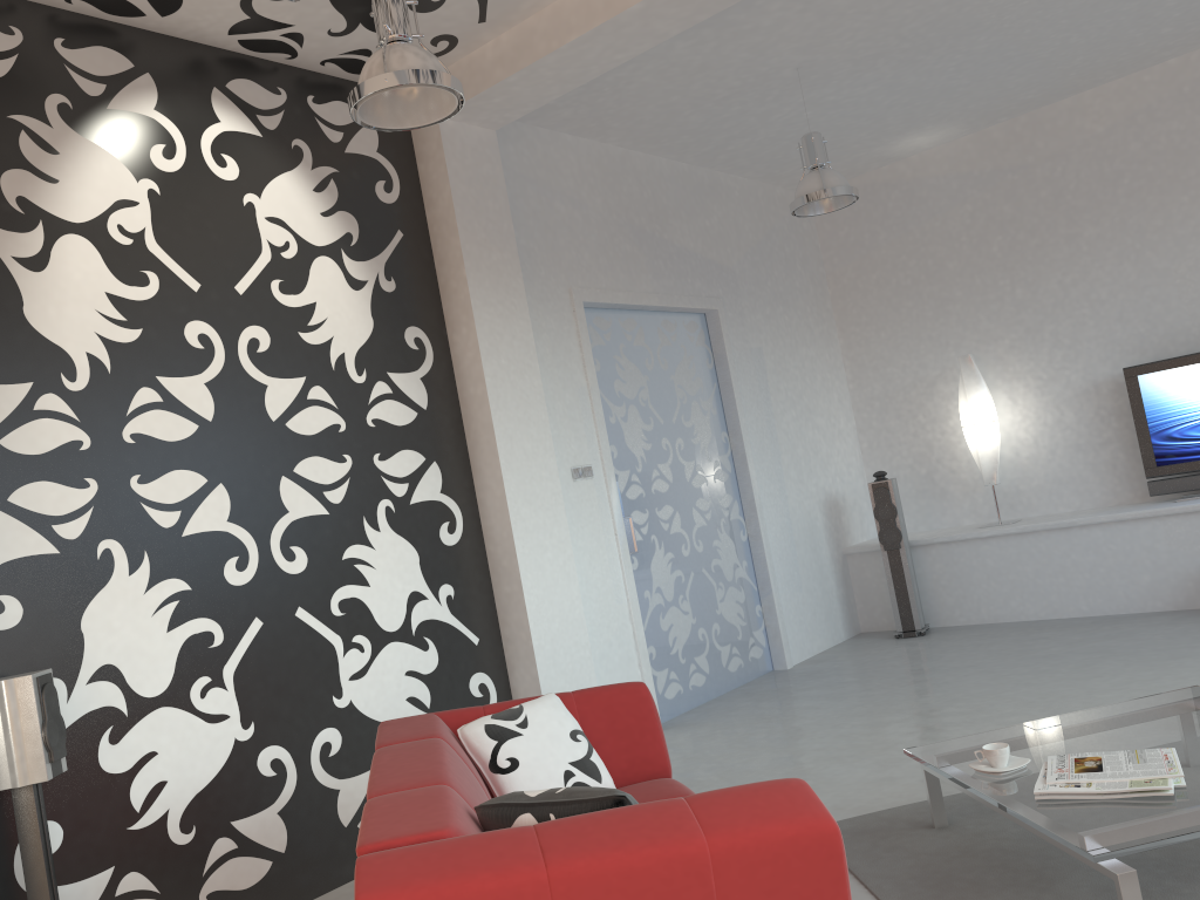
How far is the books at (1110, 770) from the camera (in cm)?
290.1
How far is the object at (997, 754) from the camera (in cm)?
316.5
